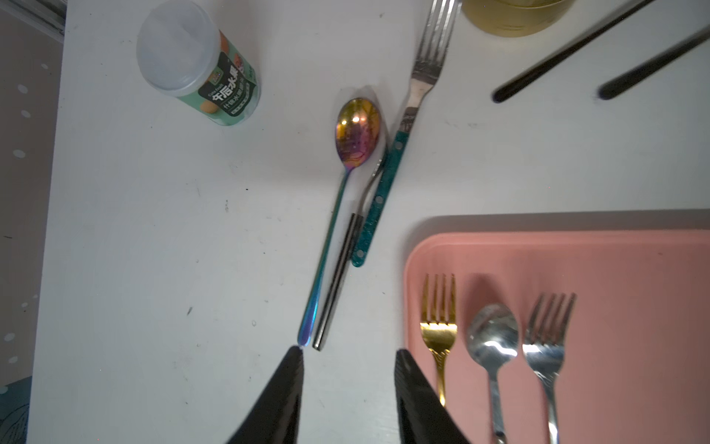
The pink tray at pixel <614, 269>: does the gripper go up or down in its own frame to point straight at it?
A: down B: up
A: down
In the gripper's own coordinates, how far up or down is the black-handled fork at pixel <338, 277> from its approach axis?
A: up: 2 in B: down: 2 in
B: down: 2 in
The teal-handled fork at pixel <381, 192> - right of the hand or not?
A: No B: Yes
B: Yes
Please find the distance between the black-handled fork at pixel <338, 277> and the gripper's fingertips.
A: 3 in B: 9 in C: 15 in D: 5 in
D: 5 in
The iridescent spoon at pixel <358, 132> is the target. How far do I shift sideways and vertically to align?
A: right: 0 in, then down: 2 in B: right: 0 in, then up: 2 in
B: right: 0 in, then up: 2 in
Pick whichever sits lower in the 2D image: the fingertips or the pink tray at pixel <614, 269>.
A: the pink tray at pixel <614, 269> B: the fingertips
B: the fingertips
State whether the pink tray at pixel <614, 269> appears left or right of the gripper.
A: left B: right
B: right
